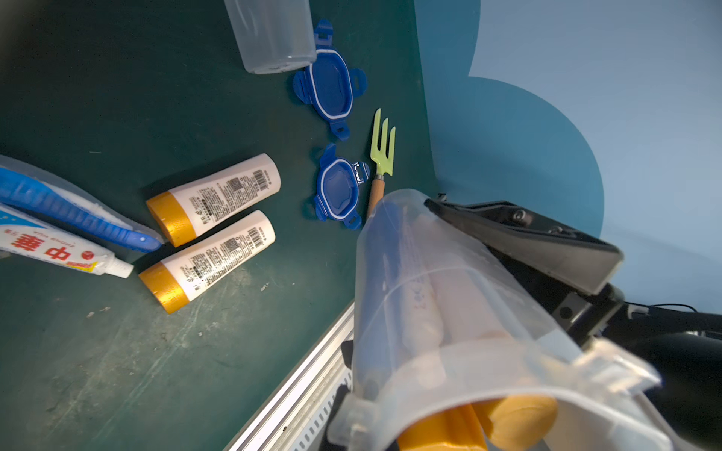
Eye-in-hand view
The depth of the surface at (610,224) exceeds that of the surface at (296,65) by 0.28 meters.
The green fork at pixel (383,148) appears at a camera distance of 0.45 meters.
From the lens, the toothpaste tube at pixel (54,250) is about 0.16 meters away.
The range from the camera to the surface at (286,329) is 0.34 meters.
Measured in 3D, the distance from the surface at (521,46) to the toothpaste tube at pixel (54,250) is 0.66 meters.
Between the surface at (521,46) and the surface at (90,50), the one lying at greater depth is the surface at (521,46).
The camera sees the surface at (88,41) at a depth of 0.17 meters.
